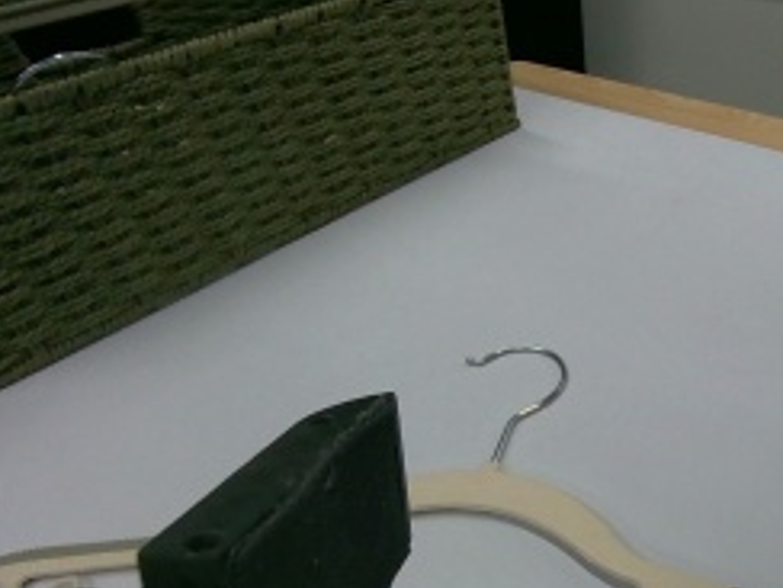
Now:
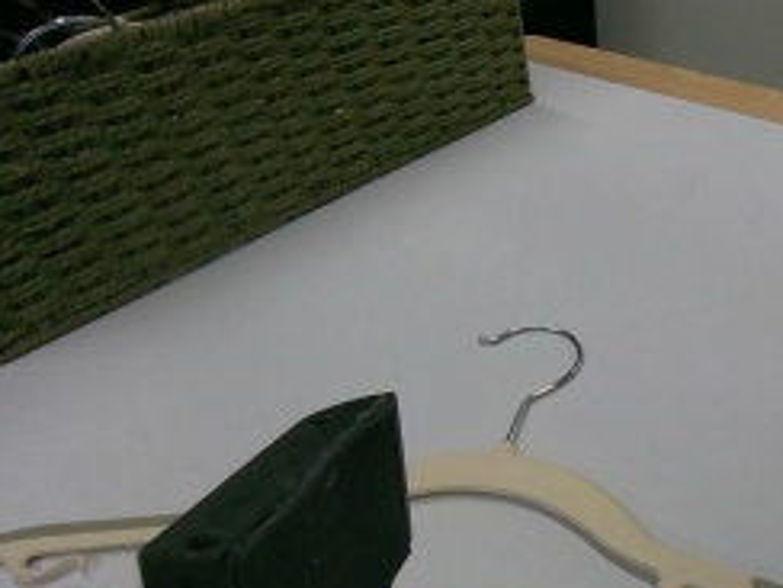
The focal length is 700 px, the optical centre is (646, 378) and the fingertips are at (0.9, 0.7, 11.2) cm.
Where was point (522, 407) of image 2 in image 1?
[509, 426]
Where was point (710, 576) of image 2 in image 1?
out of view
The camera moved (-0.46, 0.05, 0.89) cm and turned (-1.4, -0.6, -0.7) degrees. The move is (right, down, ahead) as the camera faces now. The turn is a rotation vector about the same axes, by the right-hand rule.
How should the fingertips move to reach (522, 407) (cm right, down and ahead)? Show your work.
Match in image 1: (509, 426)
Lens distortion: small
Without the rotation = (509, 426) rotated by (1.4, 0.6, 0.7) degrees = (516, 407)
Parallax in x = 516 - 522 = -6 px, too small to triangulate
Depth ≈ 29.5 cm
Right of the camera = (x - centre x) × depth / focal length = (522 - 646) × 29.5 / 700 = -5.2 cm
Down from the camera = (y - centre y) × depth / focal length = (407 - 378) × 29.5 / 700 = 1.2 cm
Offset = (right, down, depth) - fingertips = (-5.2, 1.2, 29.5) - (0.9, 0.7, 11.2) = (-6.1, 0.5, 18.3) cm
Between the fingers? no
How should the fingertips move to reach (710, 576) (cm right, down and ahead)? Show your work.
Match in image 1: out of view, so can't triangulate
Depth ≈ 23.1 cm
Right of the camera = (x - centre x) × depth / focal length = (710 - 646) × 23.1 / 700 = 2.1 cm
Down from the camera = (y - centre y) × depth / focal length = (576 - 378) × 23.1 / 700 = 6.5 cm
Offset = (right, down, depth) - fingertips = (2.1, 6.5, 23.1) - (0.9, 0.7, 11.2) = (1.2, 5.8, 11.9) cm
Between the fingers? no
